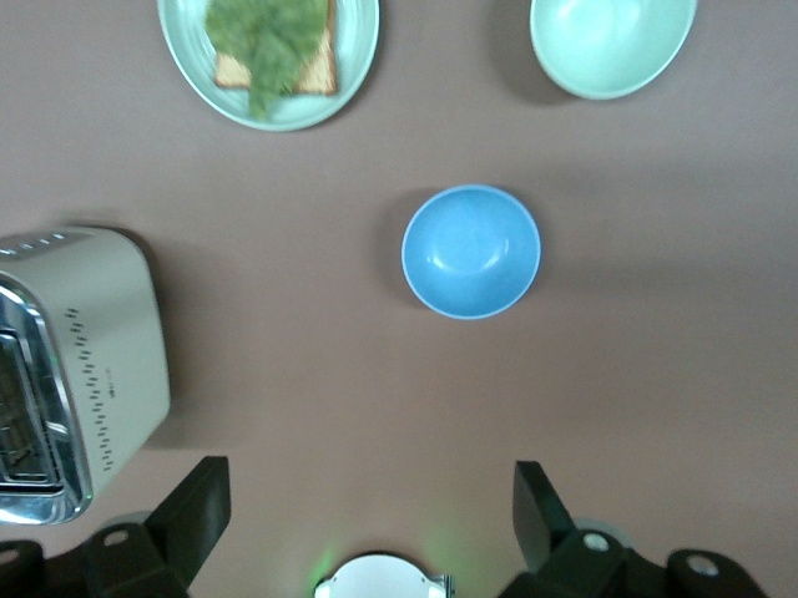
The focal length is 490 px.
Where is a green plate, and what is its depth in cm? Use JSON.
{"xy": [292, 112], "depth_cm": 47.5}
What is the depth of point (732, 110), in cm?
47.3
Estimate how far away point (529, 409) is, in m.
0.594
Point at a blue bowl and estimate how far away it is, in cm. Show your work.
Pixel: (471, 239)
Edge pixels: (402, 251), (540, 251)
Span in the image = 540 − 402 = 138 px
Physical span ≈ 13.7 cm
Distance from the camera = focal length × physical span / span in the image = 490 × 13.7 / 138 = 48.6 cm
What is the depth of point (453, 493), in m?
0.642
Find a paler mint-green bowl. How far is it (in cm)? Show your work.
Pixel: (600, 49)
Edge pixels: (534, 49), (677, 49)
Span in the image = 677 − 534 = 143 px
Physical span ≈ 12.4 cm
Distance from the camera = focal length × physical span / span in the image = 490 × 12.4 / 143 = 42.5 cm
